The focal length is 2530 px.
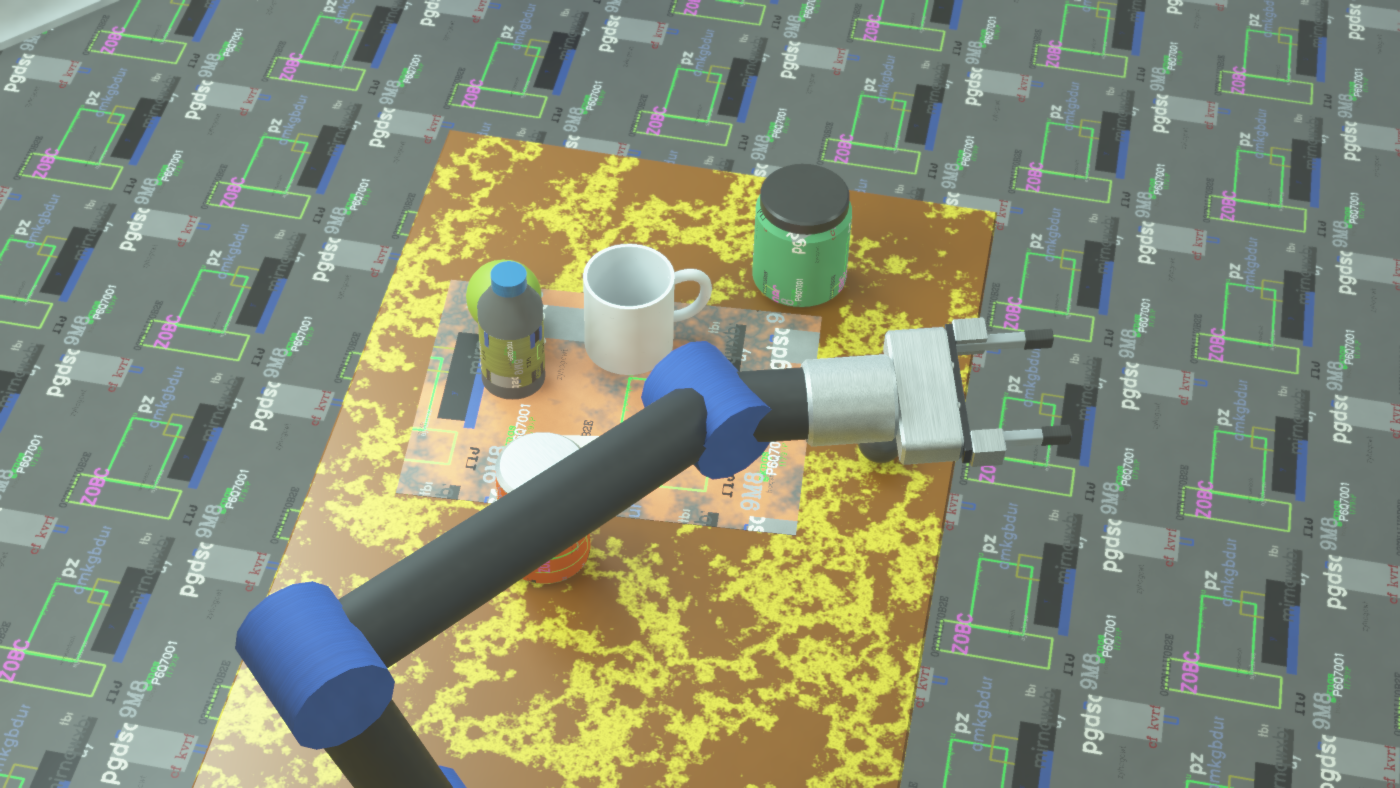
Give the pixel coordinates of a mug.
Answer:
(634, 307)

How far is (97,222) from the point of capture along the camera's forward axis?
356.7cm

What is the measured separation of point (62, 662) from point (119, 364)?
19.26 inches

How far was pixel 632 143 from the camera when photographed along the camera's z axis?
3701mm

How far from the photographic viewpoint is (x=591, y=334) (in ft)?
7.203

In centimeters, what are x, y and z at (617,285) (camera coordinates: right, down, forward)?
(-7.3, -9.6, 223.1)

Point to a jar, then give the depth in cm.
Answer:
[802, 235], 220.2 cm

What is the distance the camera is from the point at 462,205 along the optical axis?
7.703 feet

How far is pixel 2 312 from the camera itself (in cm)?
344.7

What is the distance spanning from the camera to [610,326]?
2.168m

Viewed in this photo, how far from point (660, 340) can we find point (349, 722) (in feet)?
2.352

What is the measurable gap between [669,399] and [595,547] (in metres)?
0.303

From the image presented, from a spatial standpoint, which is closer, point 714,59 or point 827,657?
point 827,657

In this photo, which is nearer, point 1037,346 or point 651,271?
point 1037,346

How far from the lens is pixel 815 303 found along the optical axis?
2.262 metres

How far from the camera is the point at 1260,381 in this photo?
341.2 cm

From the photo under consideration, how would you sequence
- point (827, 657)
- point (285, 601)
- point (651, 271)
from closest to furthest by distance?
point (285, 601) → point (827, 657) → point (651, 271)

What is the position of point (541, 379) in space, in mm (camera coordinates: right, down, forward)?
(-137, -13, 2192)

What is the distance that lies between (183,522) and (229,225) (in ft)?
1.766
